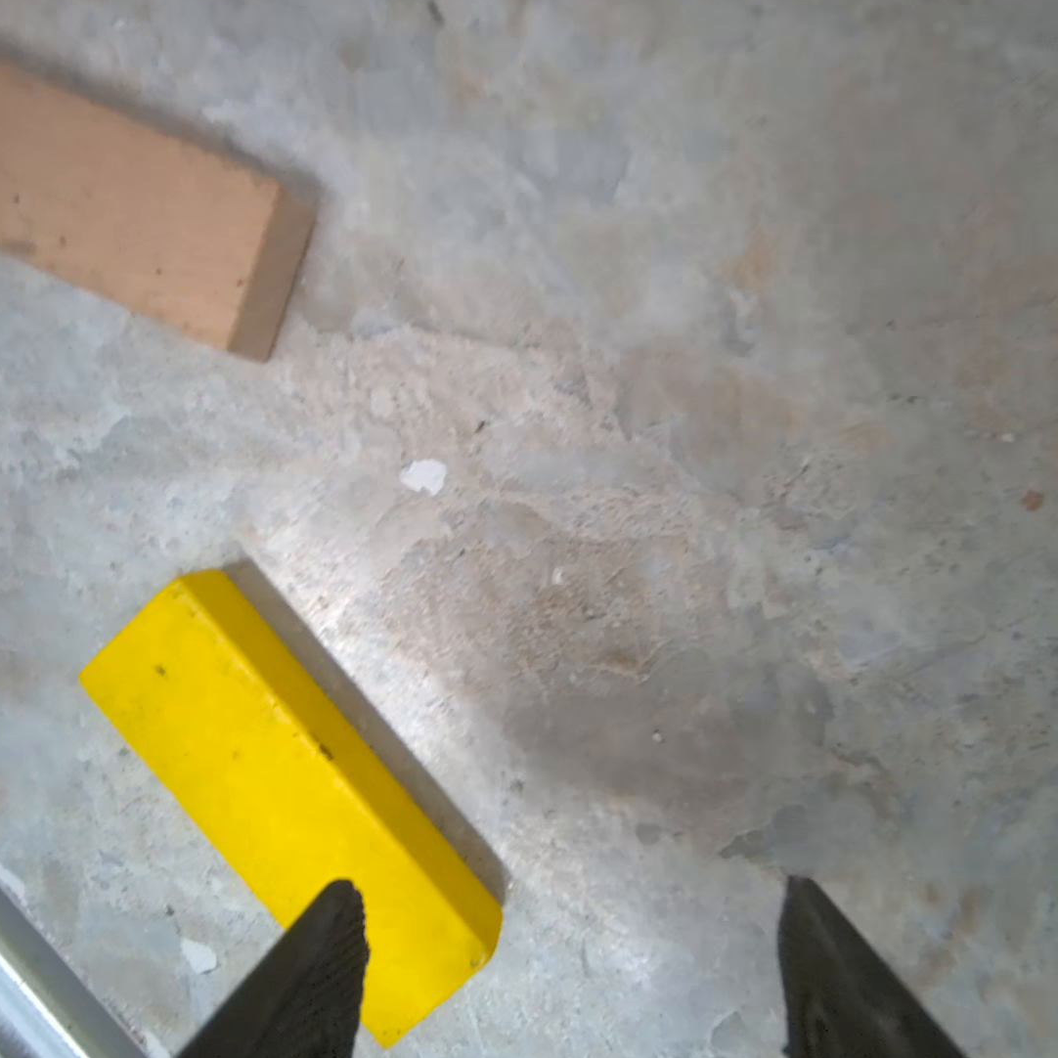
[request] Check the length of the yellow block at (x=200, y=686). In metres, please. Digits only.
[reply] 0.089
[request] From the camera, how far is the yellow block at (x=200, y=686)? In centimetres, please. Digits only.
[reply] 12.4
